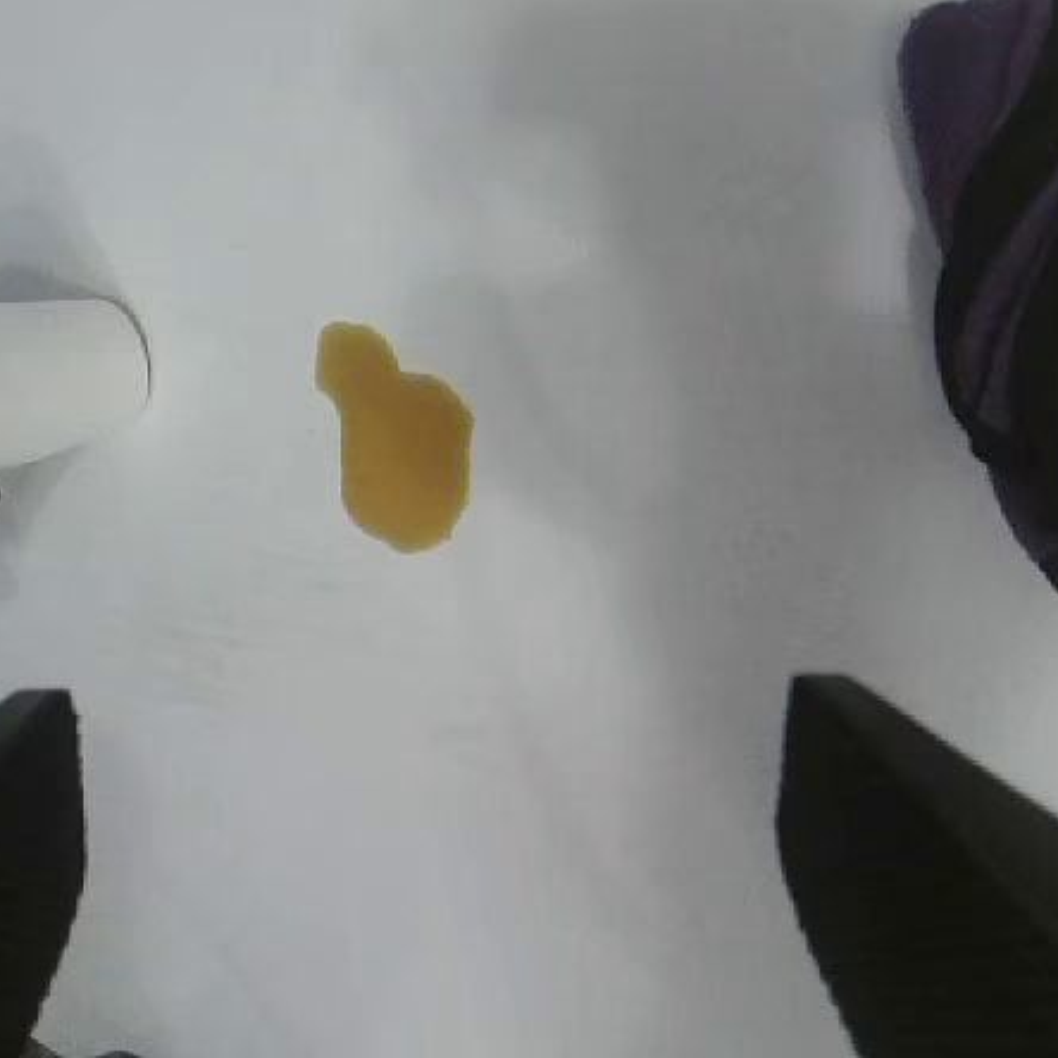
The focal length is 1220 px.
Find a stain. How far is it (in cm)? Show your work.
Location: (408, 427)
Edge pixels: (380, 335), (428, 549)
Size in the image = sqrt((428 - 380)^2 + (549 - 335)^2) = 219 px
Real size ≈ 6.8 cm
Depth = focal length * real size / size in the image = 1220 * 6.8 / 219 = 37.9 cm
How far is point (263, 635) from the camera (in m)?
0.42
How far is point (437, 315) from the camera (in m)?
0.36
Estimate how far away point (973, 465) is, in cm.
26.9
